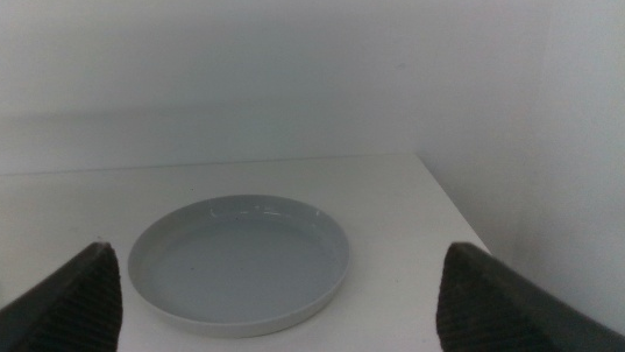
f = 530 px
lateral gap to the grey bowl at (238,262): Left 2 cm.
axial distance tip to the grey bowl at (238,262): 29 cm.
